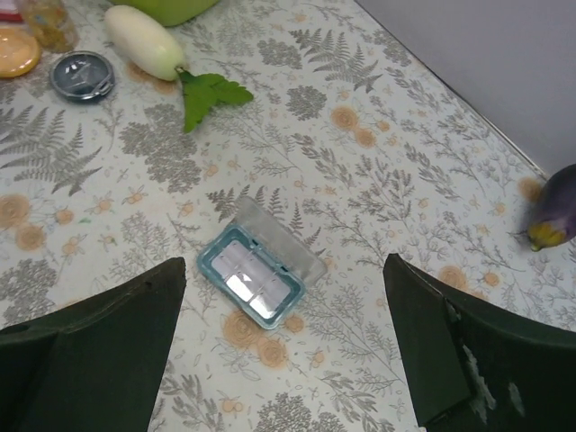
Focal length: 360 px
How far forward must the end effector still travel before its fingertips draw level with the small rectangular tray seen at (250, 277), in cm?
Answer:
about 12.7 centimeters
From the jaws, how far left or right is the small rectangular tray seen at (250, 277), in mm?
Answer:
left by 42 millimeters
